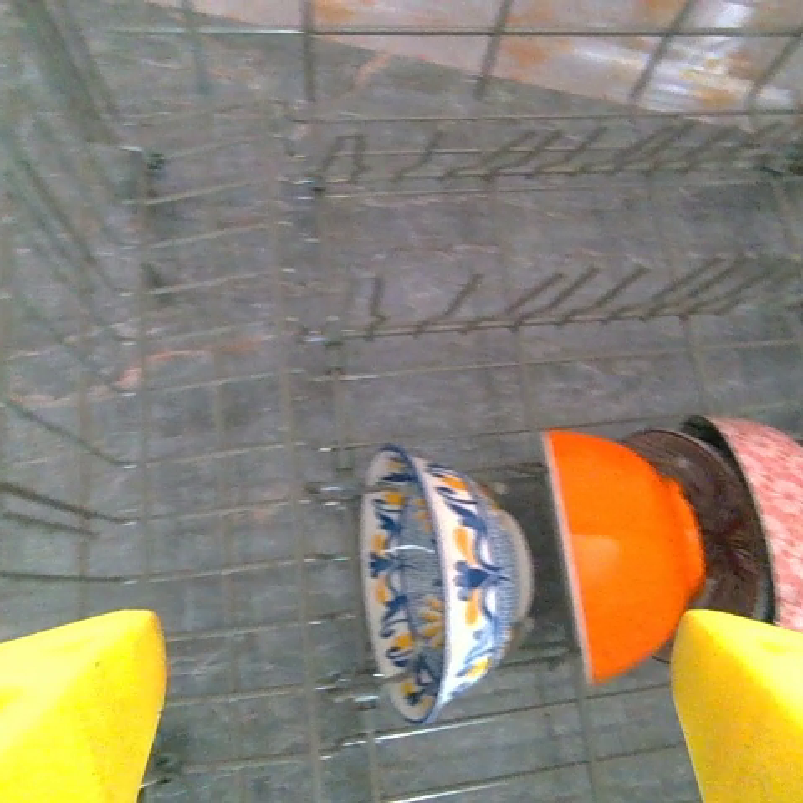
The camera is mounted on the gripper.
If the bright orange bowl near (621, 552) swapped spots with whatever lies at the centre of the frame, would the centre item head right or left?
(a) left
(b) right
(b) right
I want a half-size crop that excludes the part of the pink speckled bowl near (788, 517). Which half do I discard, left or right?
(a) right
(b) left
(a) right
